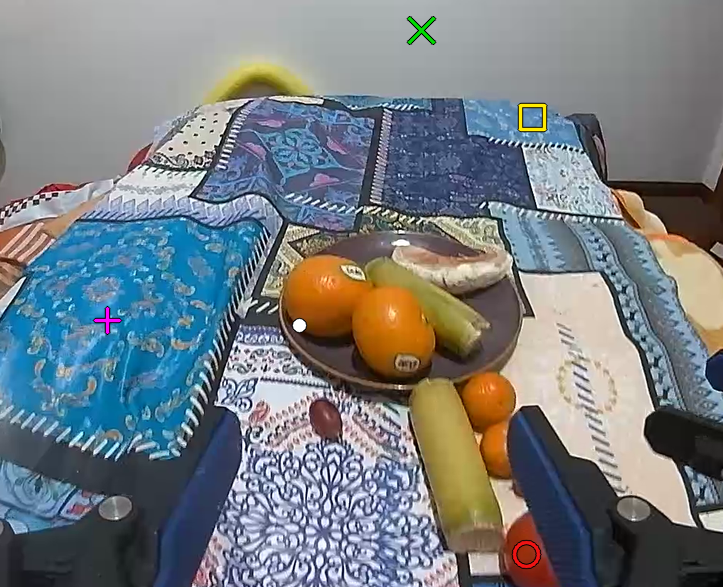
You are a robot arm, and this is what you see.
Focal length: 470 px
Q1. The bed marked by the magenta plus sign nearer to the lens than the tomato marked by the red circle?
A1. no

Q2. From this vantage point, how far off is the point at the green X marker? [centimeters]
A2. 128.9 cm

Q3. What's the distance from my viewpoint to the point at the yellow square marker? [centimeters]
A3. 68.1 cm

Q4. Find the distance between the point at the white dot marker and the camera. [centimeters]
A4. 34.9 cm

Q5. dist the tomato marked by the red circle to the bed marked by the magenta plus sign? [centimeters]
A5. 32.2 cm

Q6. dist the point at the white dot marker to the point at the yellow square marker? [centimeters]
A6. 55.0 cm

